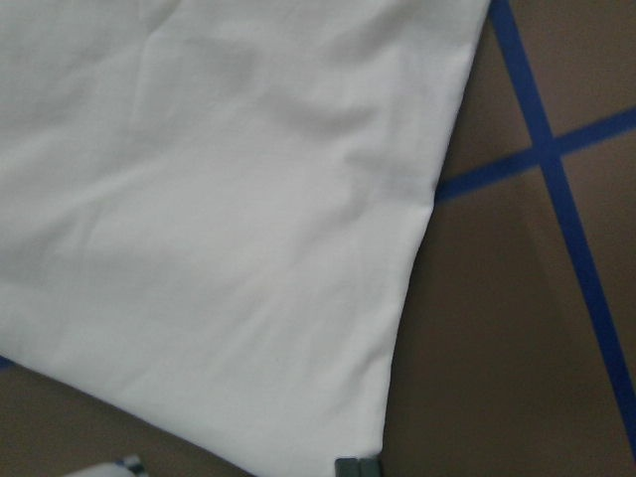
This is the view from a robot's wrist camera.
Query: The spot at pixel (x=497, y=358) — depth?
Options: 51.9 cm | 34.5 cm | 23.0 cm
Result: 23.0 cm
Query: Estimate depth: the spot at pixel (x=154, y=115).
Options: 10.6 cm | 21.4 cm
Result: 21.4 cm
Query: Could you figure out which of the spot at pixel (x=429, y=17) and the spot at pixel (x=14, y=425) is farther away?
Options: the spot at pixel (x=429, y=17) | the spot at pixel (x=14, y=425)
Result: the spot at pixel (x=14, y=425)
